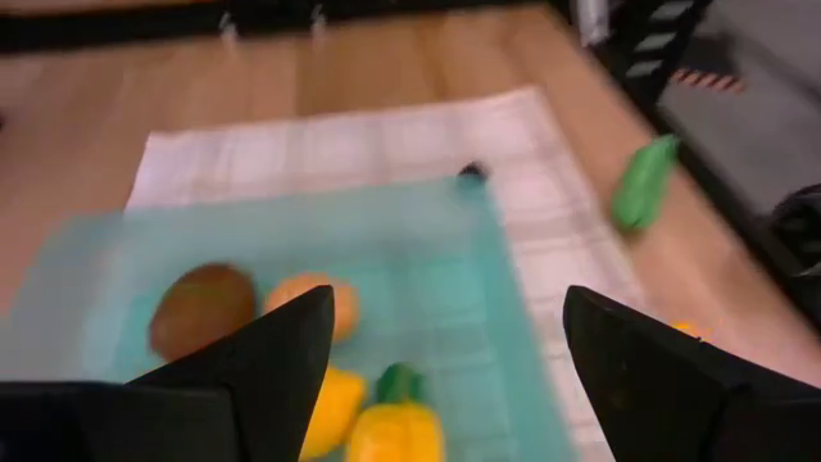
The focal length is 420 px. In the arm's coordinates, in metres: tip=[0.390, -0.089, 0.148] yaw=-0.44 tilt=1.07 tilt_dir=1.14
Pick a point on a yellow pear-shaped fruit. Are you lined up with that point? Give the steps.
Yellow pear-shaped fruit: at (343, 390)
Spot straight below the gripper: (440, 433)
Offset right in the picture: about -0.048 m
Offset up in the picture: about 0.019 m
Picture right, in the arm's axes = (cos(yaw), sin(yaw)) = (cos(-0.44), sin(-0.44)) = (0.905, -0.426)
Picture up, in the arm's axes = (-sin(yaw), cos(yaw)) = (0.426, 0.905)
Move = offset right * picture right + offset up * picture up = -0.048 * (0.905, -0.426) + 0.019 * (0.426, 0.905) = (-0.035, 0.038) m
Goal = tip + move = (0.390, -0.089) + (-0.035, 0.038) = (0.355, -0.051) m
Distance to move = sqrt((-0.035)^2 + 0.038^2) = 0.052 m
Lined up (within 0.02 m)? 0.052 >= 0.02, so no
